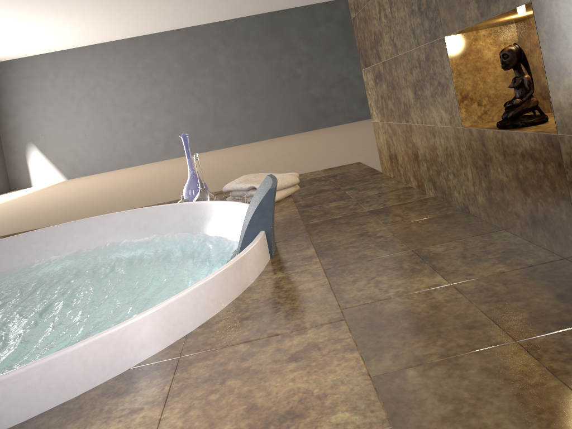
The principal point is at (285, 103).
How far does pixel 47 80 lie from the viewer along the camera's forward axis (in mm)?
9379

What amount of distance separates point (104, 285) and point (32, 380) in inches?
34.6

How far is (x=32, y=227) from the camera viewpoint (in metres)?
3.99

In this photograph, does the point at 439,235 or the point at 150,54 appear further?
the point at 150,54

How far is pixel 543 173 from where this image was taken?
1.37 m

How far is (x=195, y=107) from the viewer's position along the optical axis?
376 inches

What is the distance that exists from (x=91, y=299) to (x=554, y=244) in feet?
4.62

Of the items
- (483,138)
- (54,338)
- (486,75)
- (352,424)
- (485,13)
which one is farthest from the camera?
(486,75)

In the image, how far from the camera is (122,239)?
7.69 ft

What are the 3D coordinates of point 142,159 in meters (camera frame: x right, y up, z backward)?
(-2.82, -1.10, -9.46)

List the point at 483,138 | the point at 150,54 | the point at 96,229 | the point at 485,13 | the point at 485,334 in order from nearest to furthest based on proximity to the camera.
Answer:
the point at 485,334, the point at 485,13, the point at 483,138, the point at 96,229, the point at 150,54

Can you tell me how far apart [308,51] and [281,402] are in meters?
9.10

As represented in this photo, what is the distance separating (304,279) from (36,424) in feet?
2.09

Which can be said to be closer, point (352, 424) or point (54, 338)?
point (352, 424)

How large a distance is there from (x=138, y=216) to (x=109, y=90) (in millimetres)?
7608

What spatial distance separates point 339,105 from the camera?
972 cm

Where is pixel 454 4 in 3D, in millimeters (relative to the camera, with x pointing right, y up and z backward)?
(599, 351, -1718)

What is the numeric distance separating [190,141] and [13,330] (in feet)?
26.9

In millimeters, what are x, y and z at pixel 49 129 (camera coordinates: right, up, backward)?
(-4588, -512, -9362)

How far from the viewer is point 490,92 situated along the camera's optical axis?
6.11ft

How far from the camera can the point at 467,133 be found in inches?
71.7

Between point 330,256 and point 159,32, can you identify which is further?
point 159,32

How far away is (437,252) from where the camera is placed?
1.58 meters
